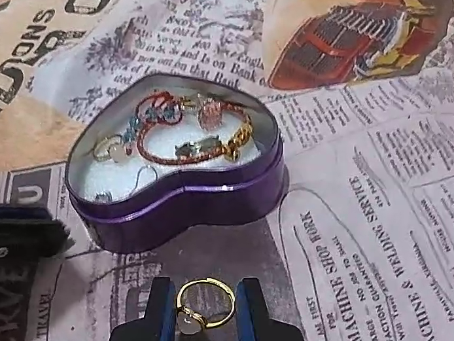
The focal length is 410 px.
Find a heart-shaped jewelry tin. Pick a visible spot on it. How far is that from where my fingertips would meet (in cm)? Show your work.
Where the fingertips would meet: pixel (201, 305), depth ≈ 12.9 cm
Heart-shaped jewelry tin: pixel (180, 154), depth ≈ 18.4 cm
Ahead = object depth - fingertip depth = 18.4 - 12.9 = 5.5 cm
Right of the fingertips ≈ -0.9 cm
Down from the fingertips ≈ -5.4 cm
Total distance = √(ahead² + right² + down²) = √(5.5² + (-0.9)² + (-5.4)²) = 7.8 cm
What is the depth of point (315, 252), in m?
0.16
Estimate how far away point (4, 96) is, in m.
0.25
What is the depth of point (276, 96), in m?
0.24
